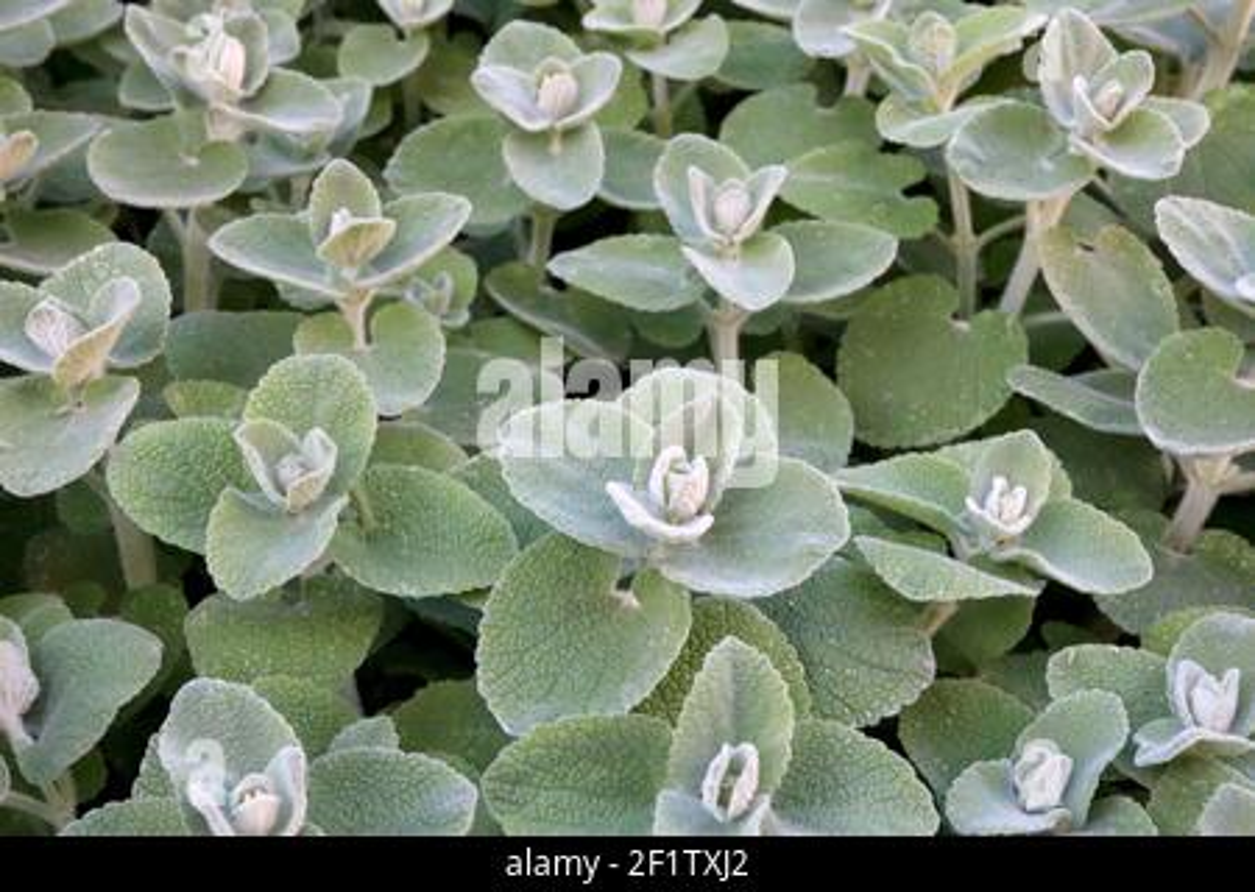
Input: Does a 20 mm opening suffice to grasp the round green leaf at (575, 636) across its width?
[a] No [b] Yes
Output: a
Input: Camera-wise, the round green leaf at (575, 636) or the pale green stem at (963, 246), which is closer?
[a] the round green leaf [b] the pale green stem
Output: a
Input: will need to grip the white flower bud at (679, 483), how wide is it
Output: 13 mm
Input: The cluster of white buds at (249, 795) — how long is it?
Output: 24 mm
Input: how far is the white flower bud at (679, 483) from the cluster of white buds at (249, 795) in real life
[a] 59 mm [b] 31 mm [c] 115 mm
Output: c
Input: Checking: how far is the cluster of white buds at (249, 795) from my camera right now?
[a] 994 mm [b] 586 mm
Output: b
